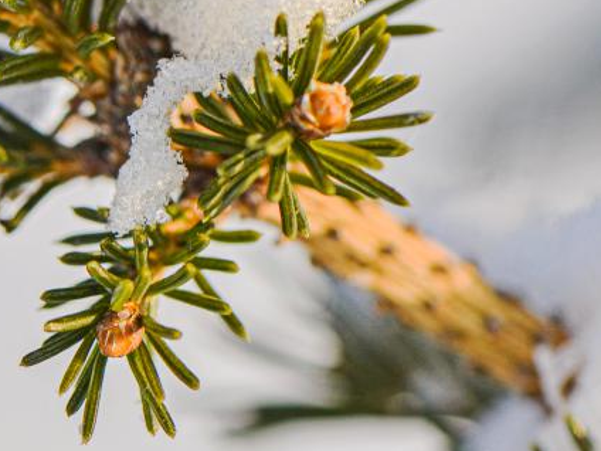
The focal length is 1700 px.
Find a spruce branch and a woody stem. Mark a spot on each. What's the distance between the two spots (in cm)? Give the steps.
Spruce branch: at (112, 63), depth ≈ 19.0 cm
Woody stem: at (421, 284), depth ≈ 21.4 cm
Difference in the image plane ≈ 4.8 cm
Depth difference = 21.4 - 19.0 = 2.4 cm
Straight-line distance = sqrt(difference in the image plane^2 + depth difference^2) = sqrt(4.8^2 + 2.4^2) = 5.4 cm
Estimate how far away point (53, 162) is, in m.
0.20
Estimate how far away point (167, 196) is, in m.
0.17
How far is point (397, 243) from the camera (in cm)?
20.9
